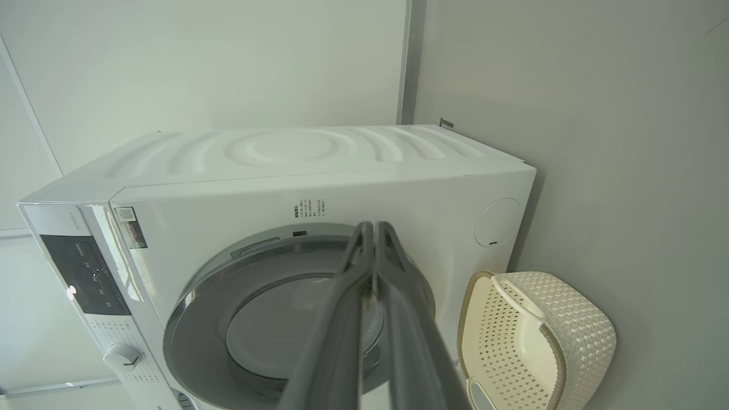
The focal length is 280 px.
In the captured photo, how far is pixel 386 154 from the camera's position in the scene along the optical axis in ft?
1.784

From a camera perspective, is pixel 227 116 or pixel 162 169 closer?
pixel 162 169

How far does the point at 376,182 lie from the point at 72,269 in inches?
18.09

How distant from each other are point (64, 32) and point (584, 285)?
4.070ft

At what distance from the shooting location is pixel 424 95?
923mm

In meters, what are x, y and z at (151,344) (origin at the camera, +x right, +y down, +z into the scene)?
(-0.361, 0.202, 0.463)

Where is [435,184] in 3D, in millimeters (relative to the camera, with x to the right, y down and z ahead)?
(114, -65, 434)

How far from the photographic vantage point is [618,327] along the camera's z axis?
1.238 feet

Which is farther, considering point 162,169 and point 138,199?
point 162,169

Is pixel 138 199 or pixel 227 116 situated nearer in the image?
pixel 138 199

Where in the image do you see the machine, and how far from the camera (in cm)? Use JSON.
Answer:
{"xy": [319, 165], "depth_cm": 46.4}

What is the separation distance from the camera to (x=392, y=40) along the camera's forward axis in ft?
2.715

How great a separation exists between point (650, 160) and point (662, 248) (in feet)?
0.358

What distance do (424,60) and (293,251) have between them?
0.821 meters

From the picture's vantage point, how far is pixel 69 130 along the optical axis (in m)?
0.734

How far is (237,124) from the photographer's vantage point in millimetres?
850

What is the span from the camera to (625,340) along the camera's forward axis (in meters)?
0.368

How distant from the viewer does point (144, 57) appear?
2.316 ft
